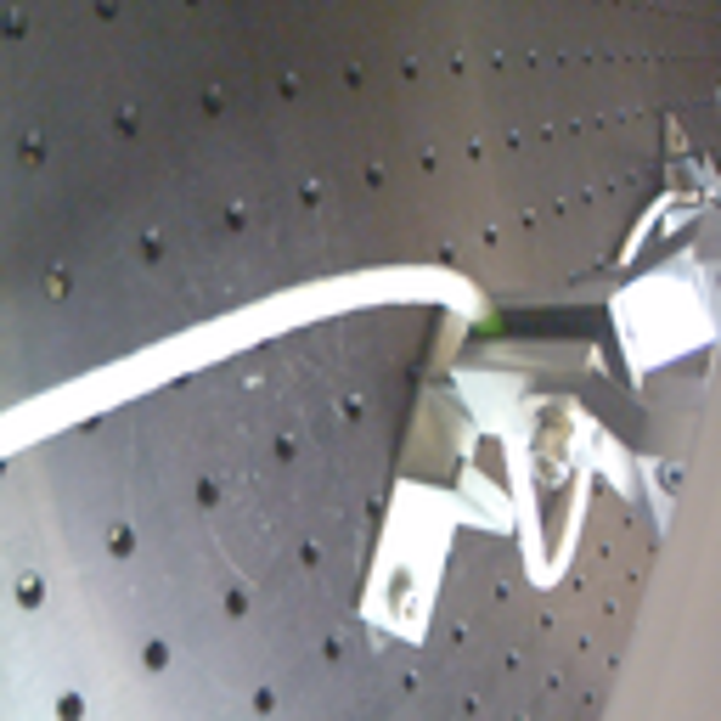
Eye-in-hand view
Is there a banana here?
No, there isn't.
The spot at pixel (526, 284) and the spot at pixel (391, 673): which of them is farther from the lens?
The spot at pixel (526, 284).
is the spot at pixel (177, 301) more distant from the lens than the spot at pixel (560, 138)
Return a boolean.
False
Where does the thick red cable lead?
The thick cable is white, not red, and it leads to the metal bracket assembly.
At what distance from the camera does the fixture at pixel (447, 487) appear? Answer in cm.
16.5 cm.
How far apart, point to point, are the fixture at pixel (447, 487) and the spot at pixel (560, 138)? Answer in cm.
14.3 cm.
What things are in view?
A metal board with rows of holes, a thick white cable, a thin white loop, and metal brackets with screws.
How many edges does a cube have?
Twelve edges.
